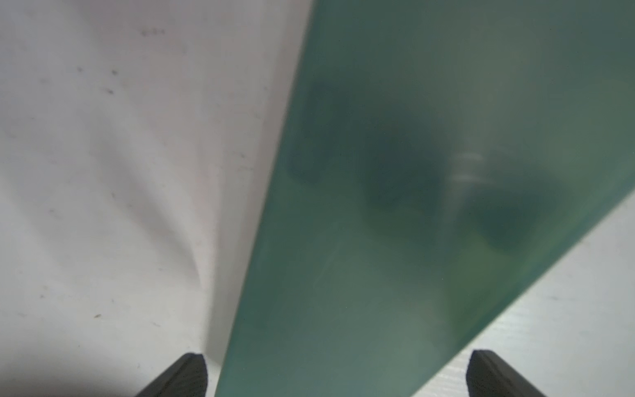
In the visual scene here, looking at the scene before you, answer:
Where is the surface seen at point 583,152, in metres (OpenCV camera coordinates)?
(0.072, -0.012, 0.076)

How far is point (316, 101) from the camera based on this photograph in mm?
75

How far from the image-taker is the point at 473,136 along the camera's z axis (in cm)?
7.7

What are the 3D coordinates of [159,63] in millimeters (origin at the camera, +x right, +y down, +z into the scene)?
(-42, -34, 73)

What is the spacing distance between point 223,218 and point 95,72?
53 millimetres

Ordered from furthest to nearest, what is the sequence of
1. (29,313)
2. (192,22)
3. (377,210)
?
(29,313) > (377,210) > (192,22)

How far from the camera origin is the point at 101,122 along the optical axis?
8.4 centimetres

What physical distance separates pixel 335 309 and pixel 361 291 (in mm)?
15

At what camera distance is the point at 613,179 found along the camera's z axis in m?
0.079

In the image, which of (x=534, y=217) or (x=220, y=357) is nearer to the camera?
(x=534, y=217)

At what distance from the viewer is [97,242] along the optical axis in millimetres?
111

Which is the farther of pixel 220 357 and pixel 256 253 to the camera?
pixel 220 357

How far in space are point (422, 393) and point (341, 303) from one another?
0.075 metres

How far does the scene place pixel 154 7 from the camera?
6.7cm

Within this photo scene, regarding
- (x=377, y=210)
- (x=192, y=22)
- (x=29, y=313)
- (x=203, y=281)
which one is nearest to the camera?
(x=192, y=22)

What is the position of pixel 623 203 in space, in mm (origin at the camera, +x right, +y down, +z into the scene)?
(90, 1, 82)

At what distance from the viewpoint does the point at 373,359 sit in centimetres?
12.9

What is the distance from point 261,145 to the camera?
82 millimetres

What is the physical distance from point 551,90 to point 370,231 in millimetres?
59

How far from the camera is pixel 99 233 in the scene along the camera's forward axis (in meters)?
0.108

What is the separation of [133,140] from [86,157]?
0.020 metres

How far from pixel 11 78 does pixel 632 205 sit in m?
0.186
